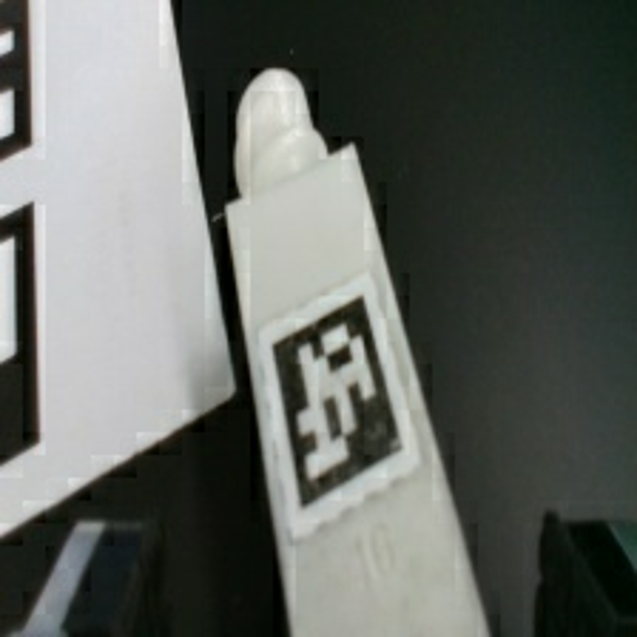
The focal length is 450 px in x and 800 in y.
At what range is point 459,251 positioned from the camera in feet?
0.428

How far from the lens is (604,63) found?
5.89 inches

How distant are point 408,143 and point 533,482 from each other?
0.067 m

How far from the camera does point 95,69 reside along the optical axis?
6.22 inches

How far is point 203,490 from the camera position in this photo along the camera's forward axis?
0.113 meters

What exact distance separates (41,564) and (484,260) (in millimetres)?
125

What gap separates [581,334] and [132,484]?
12.0cm

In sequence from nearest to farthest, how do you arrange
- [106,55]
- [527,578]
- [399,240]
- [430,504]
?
[430,504]
[527,578]
[399,240]
[106,55]

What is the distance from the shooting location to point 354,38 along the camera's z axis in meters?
0.157

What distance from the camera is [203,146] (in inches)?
5.76

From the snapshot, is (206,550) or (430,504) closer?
(430,504)

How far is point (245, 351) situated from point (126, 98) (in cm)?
7.2

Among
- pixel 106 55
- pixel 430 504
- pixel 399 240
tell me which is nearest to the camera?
pixel 430 504

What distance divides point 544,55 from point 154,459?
141 mm

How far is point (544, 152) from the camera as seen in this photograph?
140 millimetres

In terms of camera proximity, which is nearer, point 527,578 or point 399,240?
point 527,578

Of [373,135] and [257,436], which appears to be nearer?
[257,436]

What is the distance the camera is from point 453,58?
152 millimetres

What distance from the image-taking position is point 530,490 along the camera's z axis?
4.32 inches

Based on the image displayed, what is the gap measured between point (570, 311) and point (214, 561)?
0.101 m

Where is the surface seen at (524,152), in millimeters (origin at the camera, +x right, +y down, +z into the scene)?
(63, -28, 140)

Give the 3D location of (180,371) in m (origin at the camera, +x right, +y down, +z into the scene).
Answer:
(-0.039, 0.009, 0.123)

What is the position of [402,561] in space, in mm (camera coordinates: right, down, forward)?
(14, 24, 78)
